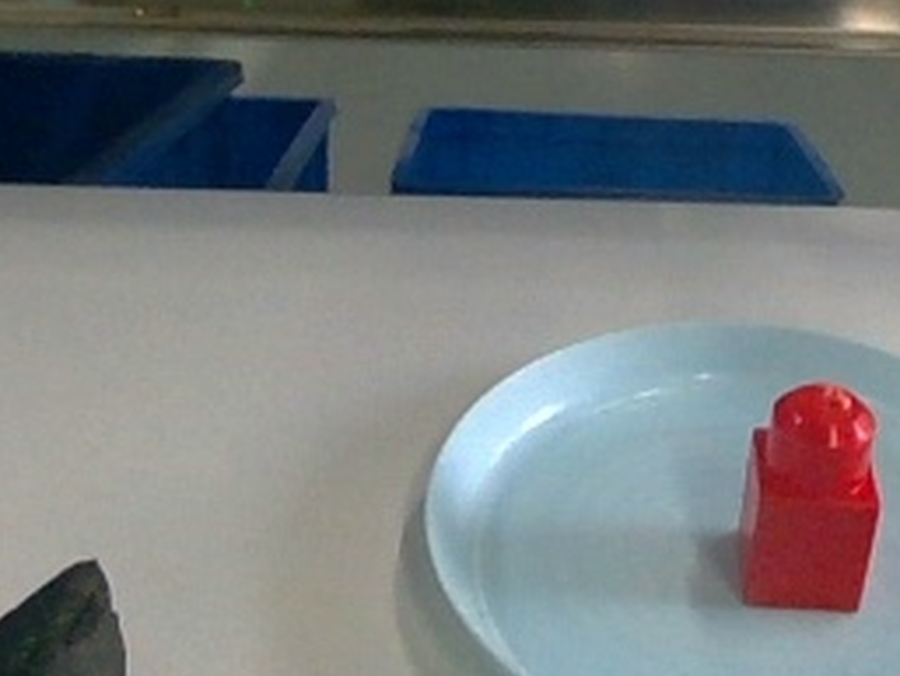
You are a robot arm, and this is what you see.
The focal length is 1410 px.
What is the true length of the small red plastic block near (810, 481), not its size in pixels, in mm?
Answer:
59 millimeters
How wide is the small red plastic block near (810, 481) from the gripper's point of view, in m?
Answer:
0.033 meters
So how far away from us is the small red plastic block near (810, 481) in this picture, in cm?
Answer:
34.9 centimeters
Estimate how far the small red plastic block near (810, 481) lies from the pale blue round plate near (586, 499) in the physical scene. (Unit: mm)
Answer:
77 millimeters
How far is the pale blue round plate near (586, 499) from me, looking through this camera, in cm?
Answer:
40.2 centimeters
